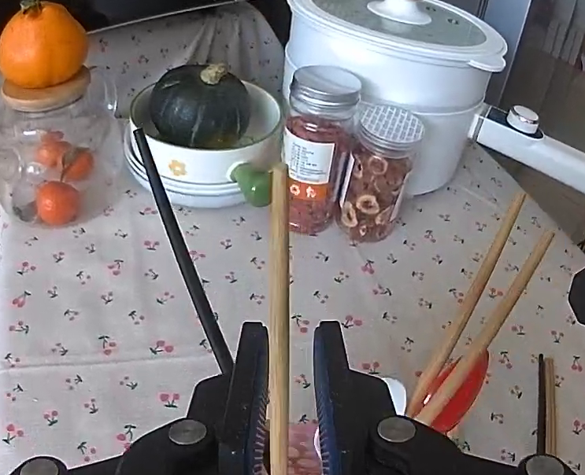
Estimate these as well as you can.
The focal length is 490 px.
<question>What is the distance between the camera and the spot at column 103, row 135 (millimeters)?</question>
<answer>The camera is 458 millimeters from the spot at column 103, row 135.</answer>
<question>Measure how far the spot at column 124, row 320 and the spot at column 446, row 179 are from each other. Report lengths in millimeters.</question>
<answer>374 millimeters or so.</answer>
<question>Compared with the spot at column 64, row 406, is the spot at column 17, row 263 farther from the camera?</question>
<answer>yes</answer>
